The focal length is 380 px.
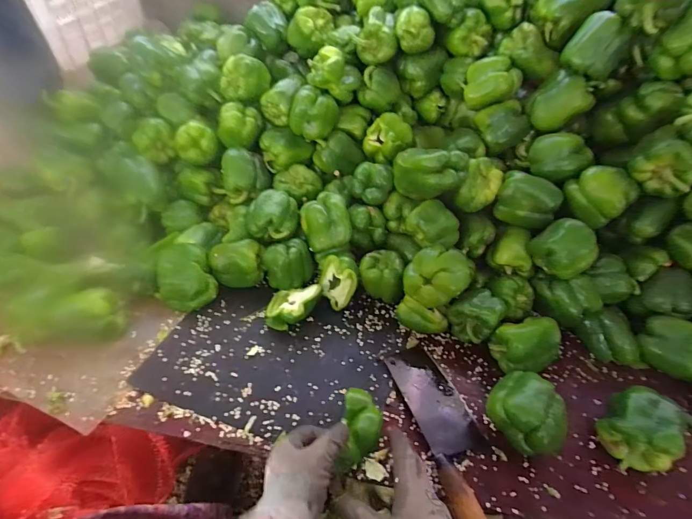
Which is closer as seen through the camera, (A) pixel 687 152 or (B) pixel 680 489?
(B) pixel 680 489

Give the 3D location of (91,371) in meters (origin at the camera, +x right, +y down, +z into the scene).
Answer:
(-0.416, 0.183, 0.626)

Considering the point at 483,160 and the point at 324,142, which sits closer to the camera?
the point at 483,160

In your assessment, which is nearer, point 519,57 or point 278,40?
point 519,57

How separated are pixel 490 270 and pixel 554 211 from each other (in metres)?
0.157

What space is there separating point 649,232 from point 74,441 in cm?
108.8

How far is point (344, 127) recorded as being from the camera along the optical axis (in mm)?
832

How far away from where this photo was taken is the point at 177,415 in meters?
0.576

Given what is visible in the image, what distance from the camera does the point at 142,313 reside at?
700mm

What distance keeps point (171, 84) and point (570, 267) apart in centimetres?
88.2

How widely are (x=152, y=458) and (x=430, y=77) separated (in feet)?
3.084

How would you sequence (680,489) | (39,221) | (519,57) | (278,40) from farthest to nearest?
(278,40) > (39,221) > (519,57) > (680,489)

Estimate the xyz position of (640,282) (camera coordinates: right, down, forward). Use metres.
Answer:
(0.528, 0.042, 0.688)

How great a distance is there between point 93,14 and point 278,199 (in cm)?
85.3

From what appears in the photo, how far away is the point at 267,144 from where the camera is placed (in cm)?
81.3

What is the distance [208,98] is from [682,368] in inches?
39.42

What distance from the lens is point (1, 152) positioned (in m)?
0.821

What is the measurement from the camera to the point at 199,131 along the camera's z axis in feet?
2.631

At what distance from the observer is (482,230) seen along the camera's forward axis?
0.708 meters

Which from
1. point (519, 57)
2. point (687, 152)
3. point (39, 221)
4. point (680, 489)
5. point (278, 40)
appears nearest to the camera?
point (680, 489)

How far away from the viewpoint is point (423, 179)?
646mm

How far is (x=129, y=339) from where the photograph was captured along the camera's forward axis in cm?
67.1

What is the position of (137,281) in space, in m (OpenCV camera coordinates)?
(-0.392, 0.041, 0.721)
